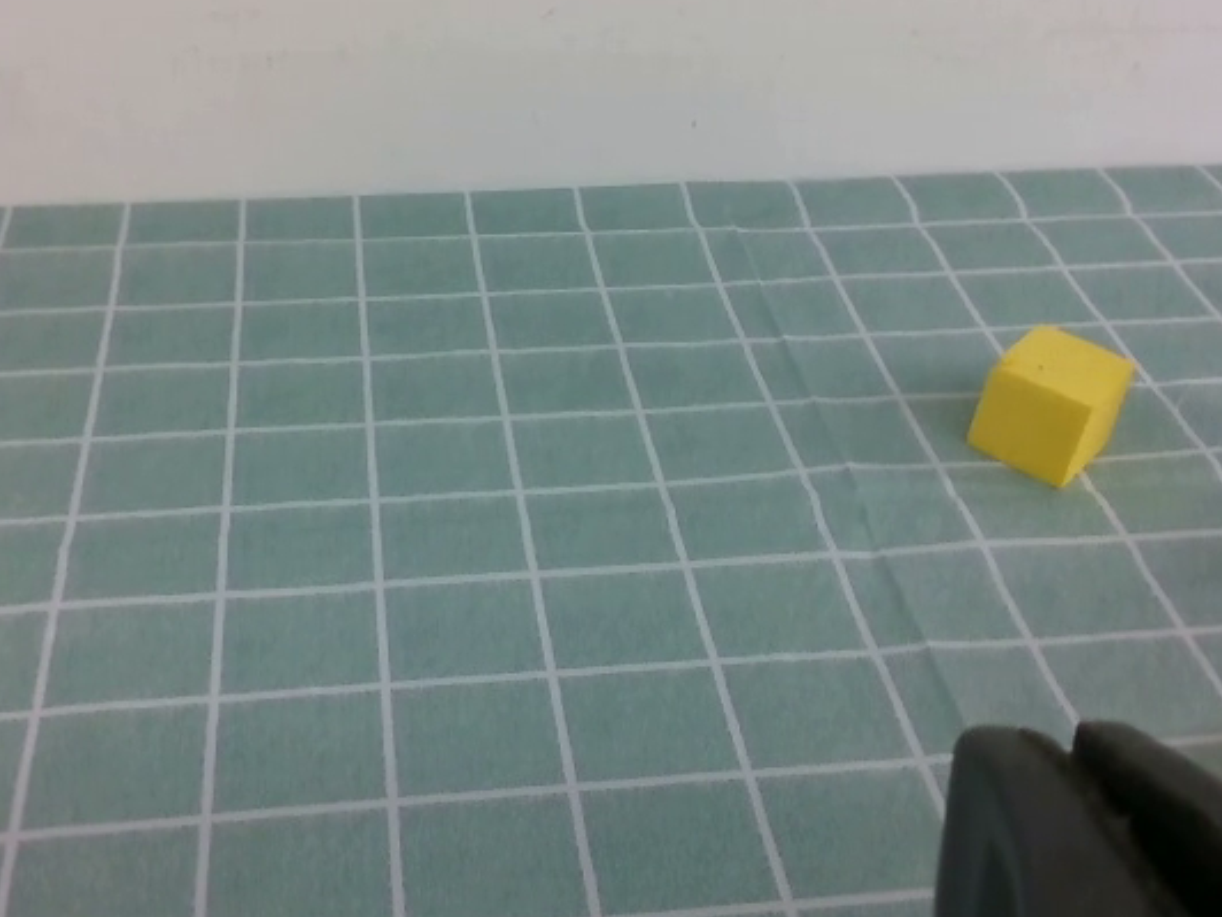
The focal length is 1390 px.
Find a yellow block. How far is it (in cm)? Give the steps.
Location: (1057, 389)
Edge pixels: (1023, 472), (1076, 337)
Size in pixels = √((1076 - 1023)² + (472 - 337)²) = 145 px
Physical size ≈ 4.9 cm
Distance = focal length × physical size / size in pixels = 1390 × 4.9 / 145 = 47.0 cm
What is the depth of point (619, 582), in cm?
43.6
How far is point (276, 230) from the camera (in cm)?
59.3
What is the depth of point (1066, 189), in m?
0.645
